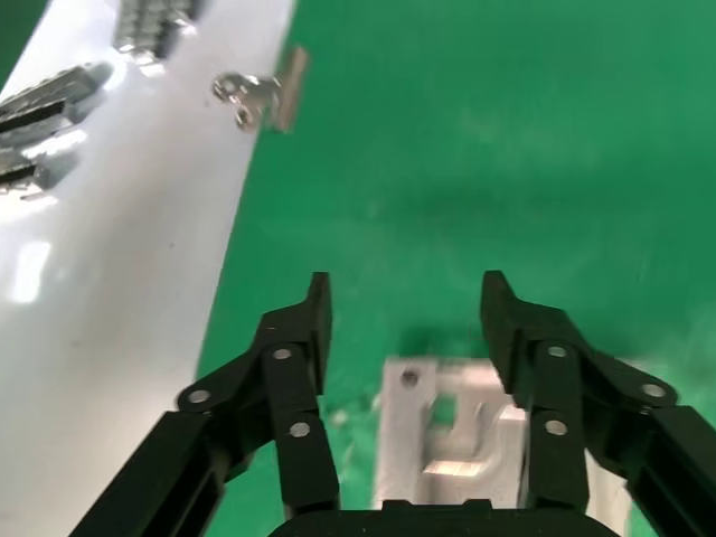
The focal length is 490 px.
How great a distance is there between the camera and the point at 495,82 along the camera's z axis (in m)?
0.311

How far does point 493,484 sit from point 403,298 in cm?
10.3

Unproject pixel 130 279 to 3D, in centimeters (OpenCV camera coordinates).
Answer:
(-18.9, 0.9, 41.0)

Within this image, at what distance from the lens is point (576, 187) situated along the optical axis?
0.267 m

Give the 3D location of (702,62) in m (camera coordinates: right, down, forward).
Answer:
(0.202, -0.121, 0.278)

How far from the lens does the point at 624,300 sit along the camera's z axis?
0.769 feet

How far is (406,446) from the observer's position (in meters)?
0.229

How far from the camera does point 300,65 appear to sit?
1.203 ft

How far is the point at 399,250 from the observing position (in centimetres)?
28.1

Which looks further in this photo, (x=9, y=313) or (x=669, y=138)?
(x=9, y=313)

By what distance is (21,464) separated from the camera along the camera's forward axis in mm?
354

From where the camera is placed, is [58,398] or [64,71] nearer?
[58,398]

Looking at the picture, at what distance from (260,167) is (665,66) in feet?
0.859

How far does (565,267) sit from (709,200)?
3.22 inches

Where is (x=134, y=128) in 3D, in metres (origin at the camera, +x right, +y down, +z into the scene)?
(-0.239, -0.151, 0.530)

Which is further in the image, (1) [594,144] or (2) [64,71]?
(2) [64,71]

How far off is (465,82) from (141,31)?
0.458 m

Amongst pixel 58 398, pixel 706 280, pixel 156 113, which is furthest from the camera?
pixel 156 113

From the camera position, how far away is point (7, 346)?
0.410 m

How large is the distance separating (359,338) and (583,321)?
11.5 centimetres

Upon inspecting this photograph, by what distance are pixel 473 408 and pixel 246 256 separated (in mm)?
169

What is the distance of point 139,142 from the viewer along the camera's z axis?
1.685ft

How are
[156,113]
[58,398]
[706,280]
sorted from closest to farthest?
[706,280], [58,398], [156,113]
